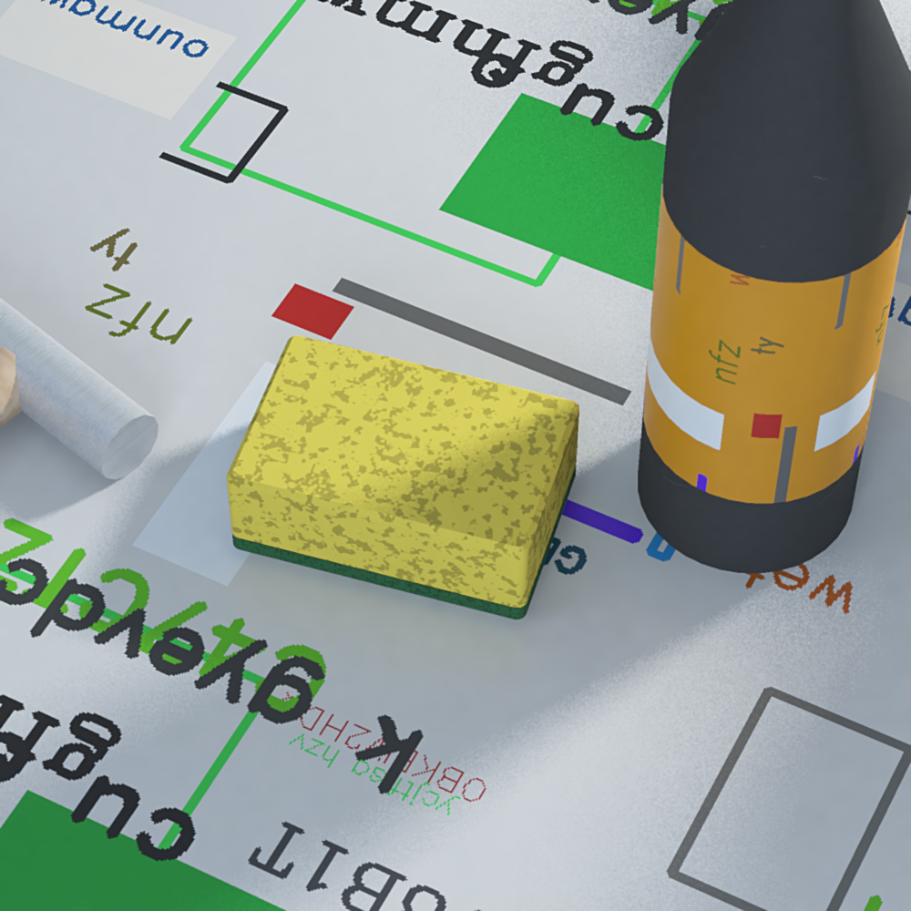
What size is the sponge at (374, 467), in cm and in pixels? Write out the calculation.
Real size ~ 11.2 cm
Edges: (245, 435), (561, 514)
Apparent size = sqrt((561 - 245)**2 + (514 - 435)**2) = 326 px
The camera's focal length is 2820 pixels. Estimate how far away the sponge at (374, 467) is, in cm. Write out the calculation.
Distance = focal length * real size / apparent size = 2820 * 11.2 / 326 = 96.9 cm
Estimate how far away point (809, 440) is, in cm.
91.3
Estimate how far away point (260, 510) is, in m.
0.950
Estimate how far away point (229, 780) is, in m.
0.916
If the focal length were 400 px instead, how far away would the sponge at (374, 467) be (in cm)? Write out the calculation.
Distance = focal length * real size / apparent size = 400 * 11.2 / 326 = 13.7 cm
